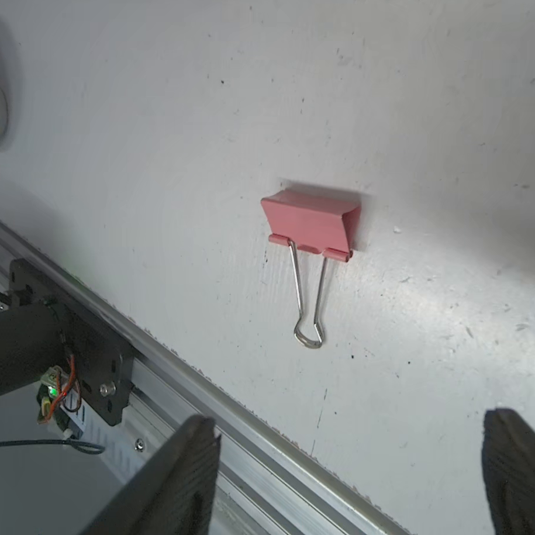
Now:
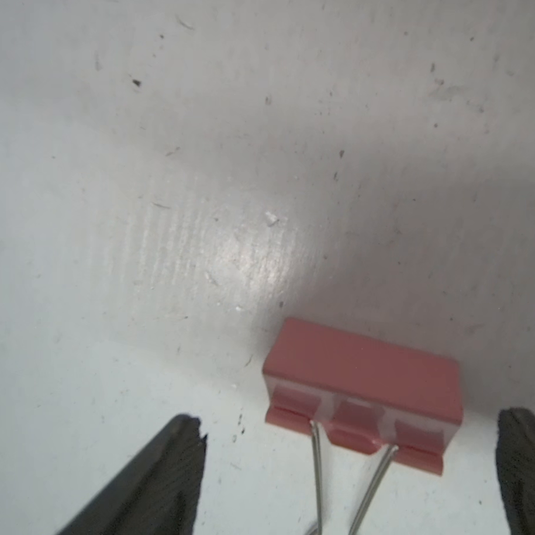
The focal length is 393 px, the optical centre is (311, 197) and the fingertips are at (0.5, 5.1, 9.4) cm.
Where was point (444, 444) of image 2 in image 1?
[344, 240]
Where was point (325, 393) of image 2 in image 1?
[293, 218]
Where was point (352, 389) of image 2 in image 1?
[299, 212]
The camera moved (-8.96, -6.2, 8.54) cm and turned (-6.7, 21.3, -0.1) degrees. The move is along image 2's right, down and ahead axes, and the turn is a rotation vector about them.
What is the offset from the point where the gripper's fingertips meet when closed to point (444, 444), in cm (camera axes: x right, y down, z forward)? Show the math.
Same point in image 1: (344, 240)
Lens distortion: small
Without the rotation = (344, 240) rotated by (6.7, -21.3, 0.1) degrees = (195, 194)
Disparity in y = 194 - 444 = -250 px
Pixels from centre = 194 - 197 = -3 px
Depth = (focal length × move down - pixels from centre × move ahead) / disparity = (393 × (-6.2) - (-3) × 8.54) / (-250) = (-2436.6 - (-25.62)) / (-250) = -2410.98 / (-250) = 9.6 cm
Right of the camera ≈ 3.2 cm
Down from the camera ≈ 5.6 cm
From the fingertips = (right, down, depth) - fingertips = (3.2, 5.6, 9.6) - (0.5, 5.1, 9.4) = (2.7, 0.5, 0.2) cm
Would the fingertips close on that exact spot? maybe
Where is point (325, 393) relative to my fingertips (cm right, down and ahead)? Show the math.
Same point in image 1: (293, 218)
Lens distortion: small
Without the rotation = (293, 218) rotated by (6.7, -21.3, 0.1) degrees = (136, 171)
Disparity in y = 171 - 393 = -222 px
Pixels from centre = 171 - 197 = -26 px
Depth = (focal length × move down - pixels from centre × move ahead) / disparity = (393 × (-6.2) - (-26) × 8.54) / (-222) = (-2436.6 - (-222.04)) / (-222) = -2214.56 / (-222) = 10.0 cm
Right of the camera ≈ 0.4 cm
Down from the camera ≈ 4.7 cm
From the fingertips = (right, down, depth) - fingertips = (0.4, 4.7, 10.0) - (0.5, 5.1, 9.4) = (-0.1, -0.4, 0.6) cm
Would the fingertips close on that exact spot? maybe
